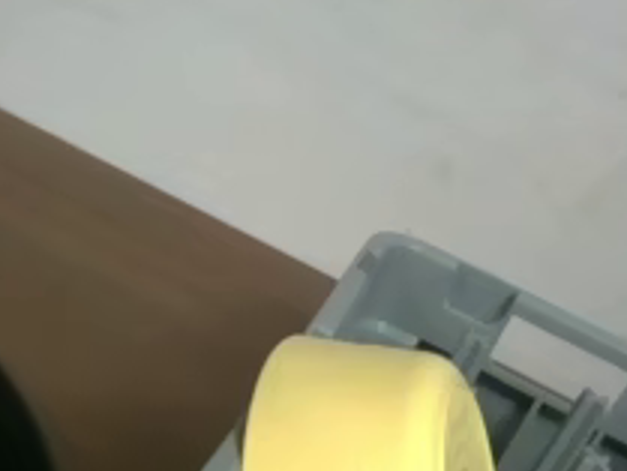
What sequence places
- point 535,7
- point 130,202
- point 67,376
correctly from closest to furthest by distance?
point 67,376 → point 535,7 → point 130,202

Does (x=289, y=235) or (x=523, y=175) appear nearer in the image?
(x=523, y=175)

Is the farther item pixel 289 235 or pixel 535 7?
pixel 289 235

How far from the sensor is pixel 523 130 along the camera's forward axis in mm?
598

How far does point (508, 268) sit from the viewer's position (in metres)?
0.62

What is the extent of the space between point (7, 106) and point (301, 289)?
0.25m

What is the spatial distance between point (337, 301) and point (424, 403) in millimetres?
116

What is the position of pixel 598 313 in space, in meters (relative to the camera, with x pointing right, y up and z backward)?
(0.174, -0.049, -0.616)

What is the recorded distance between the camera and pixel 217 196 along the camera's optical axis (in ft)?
2.16

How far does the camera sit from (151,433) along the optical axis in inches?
16.55

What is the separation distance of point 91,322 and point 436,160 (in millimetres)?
246

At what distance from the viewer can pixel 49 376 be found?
16.86 inches

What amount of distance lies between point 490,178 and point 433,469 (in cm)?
38.2

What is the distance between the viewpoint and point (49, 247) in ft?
1.75

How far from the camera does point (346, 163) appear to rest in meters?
0.63

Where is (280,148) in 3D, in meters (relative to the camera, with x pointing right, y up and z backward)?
(-0.023, 0.056, -0.638)

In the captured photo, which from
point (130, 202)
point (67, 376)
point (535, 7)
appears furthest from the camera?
point (130, 202)

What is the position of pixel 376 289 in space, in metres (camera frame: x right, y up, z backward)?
(0.028, -0.025, -0.448)

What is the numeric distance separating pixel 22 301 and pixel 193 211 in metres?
0.20

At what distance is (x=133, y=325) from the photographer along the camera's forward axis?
0.49 metres

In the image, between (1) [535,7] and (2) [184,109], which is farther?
(2) [184,109]

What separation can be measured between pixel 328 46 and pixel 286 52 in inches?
1.06

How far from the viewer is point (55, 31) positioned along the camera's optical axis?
0.65 metres
